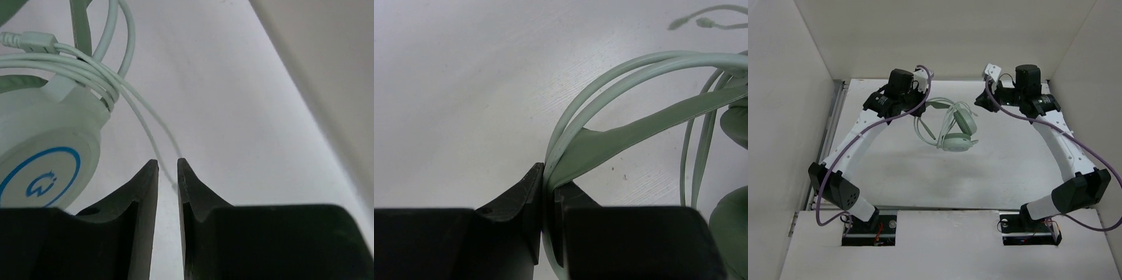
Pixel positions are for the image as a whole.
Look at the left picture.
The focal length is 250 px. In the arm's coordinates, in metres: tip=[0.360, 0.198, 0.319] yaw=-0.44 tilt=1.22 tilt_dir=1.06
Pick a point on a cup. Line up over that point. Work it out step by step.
Cup: at (32, 150)
Going straight down, the gripper lands at: (145, 200)
Offset right in the image ≈ -0.074 m
Offset up in the image ≈ 0.004 m
Image right, in the arm's axes = (cos(yaw), sin(yaw)) = (cos(-0.44), sin(-0.44)) = (0.905, -0.426)
Image up, in the arm's axes = (-sin(yaw), cos(yaw)) = (0.426, 0.905)
Move = offset right × image right + offset up × image up = -0.074 × (0.905, -0.426) + 0.004 × (0.426, 0.905) = (-0.065, 0.035) m
New position = tip + move = (0.360, 0.198) + (-0.065, 0.035) = (0.295, 0.233) m
Distance to move = √((-0.065)² + 0.035²) = 0.074 m
Lined up before the move (within 0.02 m)? 0.074 ≥ 0.02, so no
